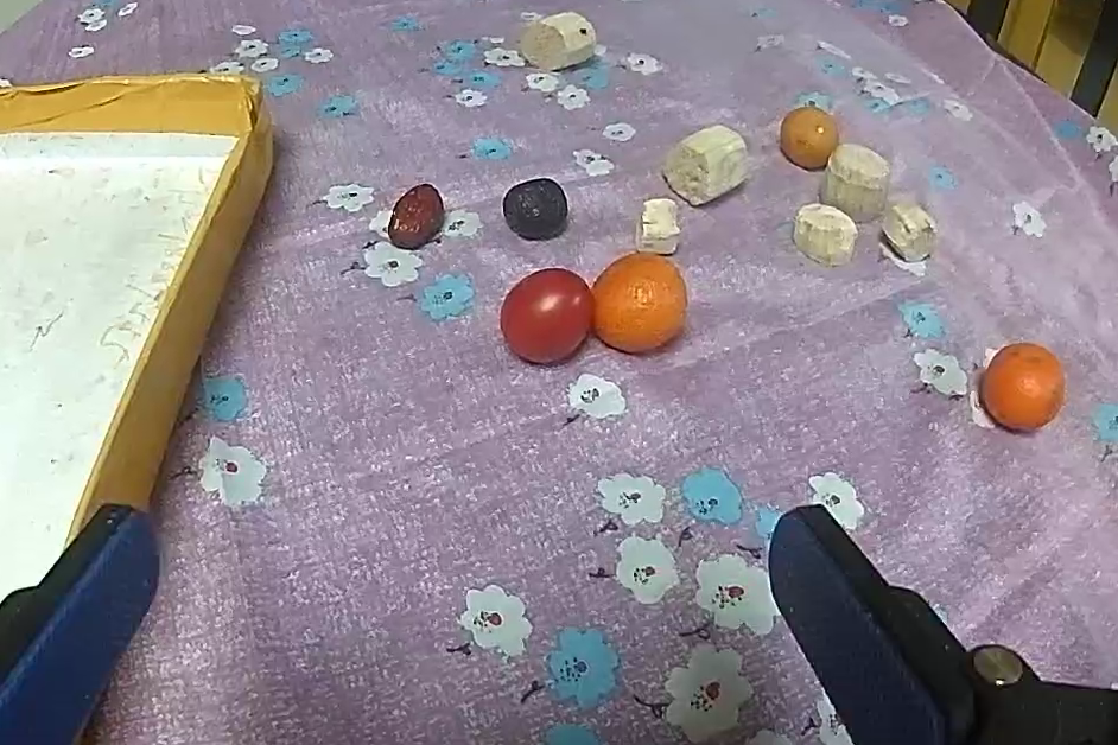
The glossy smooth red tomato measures 2.9 cm across.
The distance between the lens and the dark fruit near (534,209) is 28.3 cm.
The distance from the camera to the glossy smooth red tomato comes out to 23.0 cm.
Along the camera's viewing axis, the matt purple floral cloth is 15.2 cm out.
